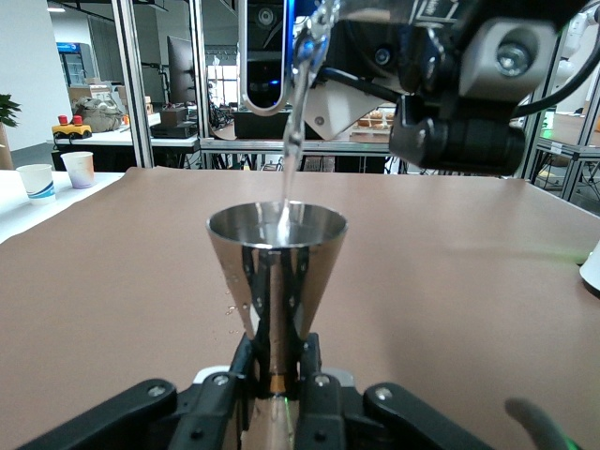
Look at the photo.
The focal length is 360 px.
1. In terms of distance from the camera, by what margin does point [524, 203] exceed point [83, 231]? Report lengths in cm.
Close to 20.5 centimetres.
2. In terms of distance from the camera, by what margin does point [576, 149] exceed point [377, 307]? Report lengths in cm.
Close to 125.9 centimetres.
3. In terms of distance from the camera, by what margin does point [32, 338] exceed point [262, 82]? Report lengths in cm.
Close to 19.2 centimetres.
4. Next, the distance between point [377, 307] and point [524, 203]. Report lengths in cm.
Around 63.4 centimetres.
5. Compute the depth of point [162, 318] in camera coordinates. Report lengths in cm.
It's 44.6 centimetres away.
